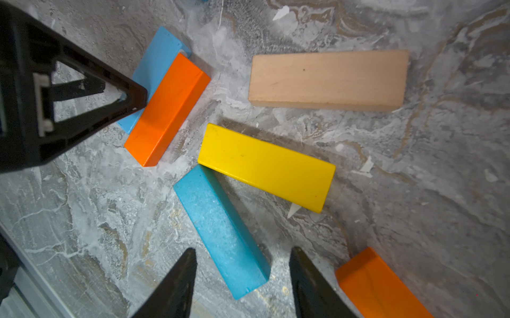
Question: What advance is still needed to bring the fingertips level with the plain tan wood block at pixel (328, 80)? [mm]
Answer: Around 56 millimeters

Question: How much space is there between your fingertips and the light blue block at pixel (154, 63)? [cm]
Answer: Around 15.4 centimeters

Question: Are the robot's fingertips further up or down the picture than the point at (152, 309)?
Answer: Up

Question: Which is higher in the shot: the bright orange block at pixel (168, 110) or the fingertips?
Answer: The bright orange block at pixel (168, 110)

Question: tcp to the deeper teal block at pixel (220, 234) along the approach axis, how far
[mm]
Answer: Around 29 millimeters

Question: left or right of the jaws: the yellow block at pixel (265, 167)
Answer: Right

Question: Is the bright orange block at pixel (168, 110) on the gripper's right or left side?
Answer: Left

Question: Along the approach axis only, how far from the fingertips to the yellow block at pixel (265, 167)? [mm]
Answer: Around 42 millimeters

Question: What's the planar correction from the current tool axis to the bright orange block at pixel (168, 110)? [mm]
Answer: Left 63 millimeters, up 55 millimeters

